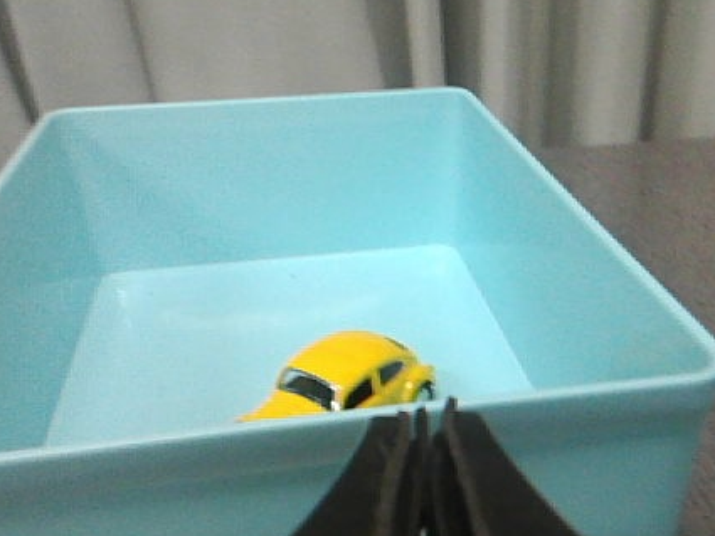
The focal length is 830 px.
Of pixel (x=224, y=420) and pixel (x=443, y=162), the camera is farther from pixel (x=443, y=162).
Measured point to point, pixel (x=224, y=420) and pixel (x=645, y=261) are 0.288 metres apart.
From where the picture was taken, pixel (x=391, y=222) is about 0.513 metres away.
Pixel (x=645, y=261) lies at roughly 0.515 metres from the camera.
